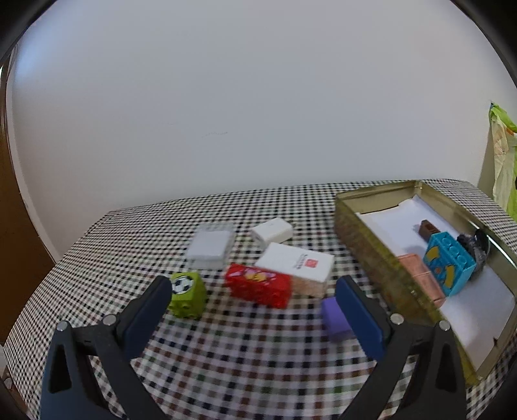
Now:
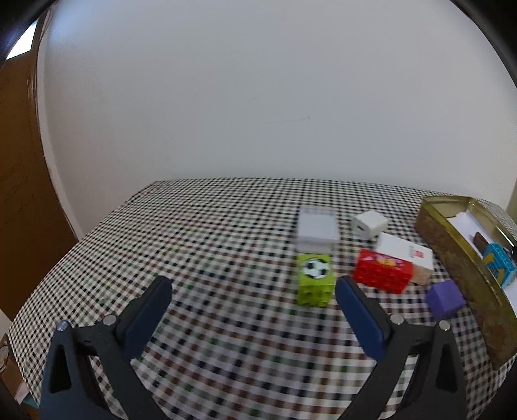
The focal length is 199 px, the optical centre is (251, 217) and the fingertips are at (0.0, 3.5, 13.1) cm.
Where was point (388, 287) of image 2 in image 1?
[264, 302]
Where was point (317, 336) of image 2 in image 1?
[185, 345]
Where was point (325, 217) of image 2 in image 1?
[221, 233]
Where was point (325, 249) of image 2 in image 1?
[218, 264]
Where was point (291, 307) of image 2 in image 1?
[171, 319]
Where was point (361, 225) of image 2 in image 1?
[258, 236]
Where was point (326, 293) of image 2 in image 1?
[184, 307]
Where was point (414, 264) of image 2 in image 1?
[295, 276]
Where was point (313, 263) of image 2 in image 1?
[181, 280]
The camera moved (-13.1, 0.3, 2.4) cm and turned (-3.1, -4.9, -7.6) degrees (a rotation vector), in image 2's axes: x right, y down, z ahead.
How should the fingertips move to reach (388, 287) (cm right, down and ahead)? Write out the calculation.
In image 1: (264, 302)
Lens distortion: too large to triangulate
Estimated depth: about 17.3 cm
Right of the camera: about 15.2 cm
Down from the camera: about 7.8 cm
Offset = (right, down, depth) - fingertips = (15.2, 7.8, 17.3) - (0.0, 3.5, 13.1) = (15.2, 4.3, 4.2) cm
If I closed now, would that point be between the fingertips? no
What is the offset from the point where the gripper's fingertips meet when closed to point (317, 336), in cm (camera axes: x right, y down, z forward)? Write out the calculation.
In image 1: (185, 345)
Lens distortion: too large to triangulate
Estimated depth: about 15.4 cm
Right of the camera: about 6.2 cm
Down from the camera: about 11.0 cm
Offset = (right, down, depth) - fingertips = (6.2, 11.0, 15.4) - (0.0, 3.5, 13.1) = (6.2, 7.5, 2.3) cm
If I closed now, would that point be between the fingertips? no
